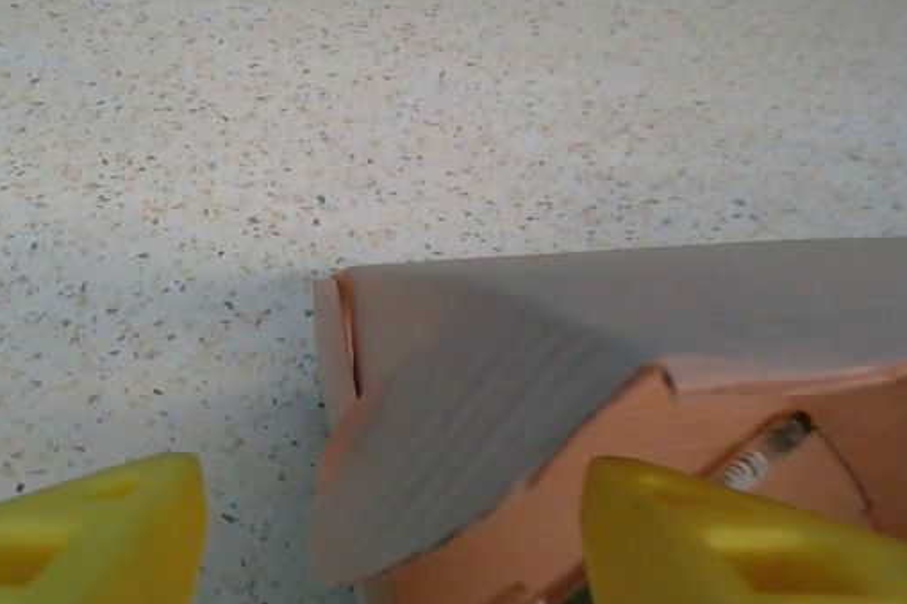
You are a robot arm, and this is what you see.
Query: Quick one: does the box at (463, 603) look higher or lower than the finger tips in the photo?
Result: Lower.
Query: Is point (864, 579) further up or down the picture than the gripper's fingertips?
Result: Down.
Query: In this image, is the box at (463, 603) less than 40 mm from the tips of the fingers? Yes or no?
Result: No.
